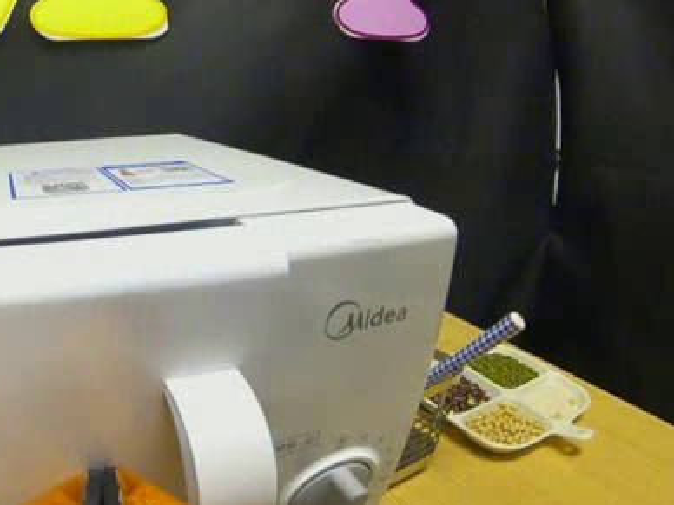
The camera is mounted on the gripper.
Q: Find the door handle. Give the pixel, then the depth in cm.
A: x=223, y=450, 12.6cm
